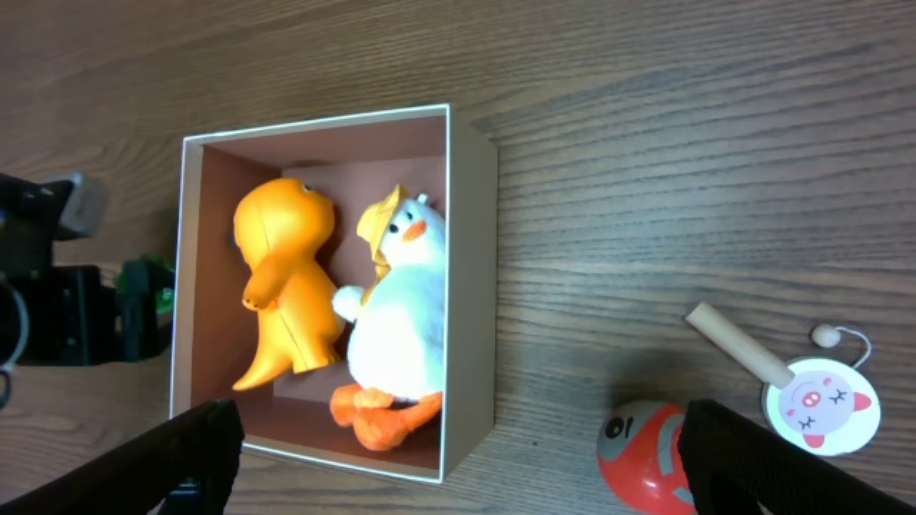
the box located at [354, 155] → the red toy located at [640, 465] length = 265 mm
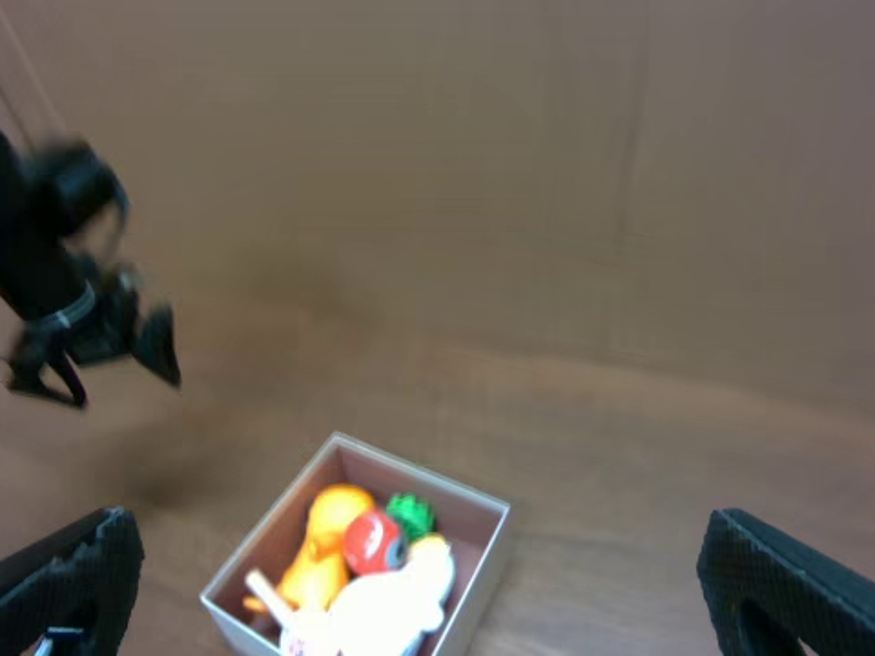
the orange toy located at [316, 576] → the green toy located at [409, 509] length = 108 mm
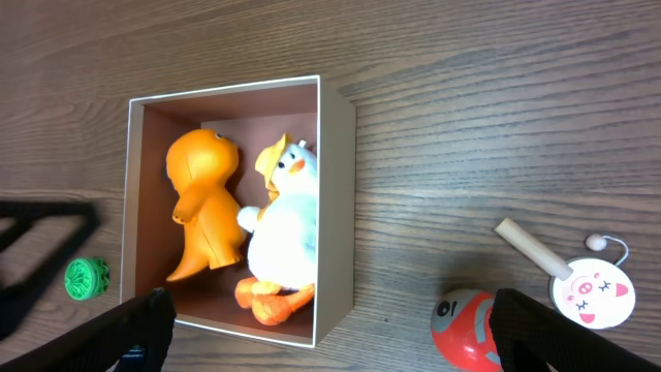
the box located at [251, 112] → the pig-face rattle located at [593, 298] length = 324 mm
